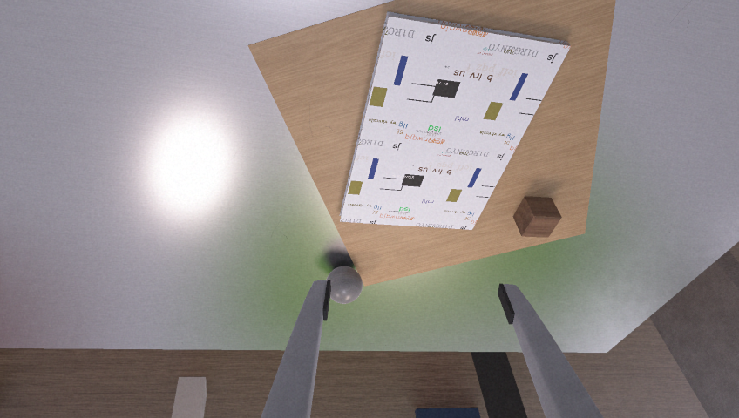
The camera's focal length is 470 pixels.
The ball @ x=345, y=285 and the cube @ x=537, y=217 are 24.6 centimeters apart.
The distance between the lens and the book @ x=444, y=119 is 45.6 centimeters.
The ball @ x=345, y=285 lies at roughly 59.1 centimeters from the camera.
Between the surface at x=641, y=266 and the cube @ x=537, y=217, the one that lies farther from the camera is the surface at x=641, y=266.
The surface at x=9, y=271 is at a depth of 56.3 centimeters.
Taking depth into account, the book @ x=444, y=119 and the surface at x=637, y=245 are 39.7 centimeters apart.
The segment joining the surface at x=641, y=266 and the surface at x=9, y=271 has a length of 85.8 centimeters.
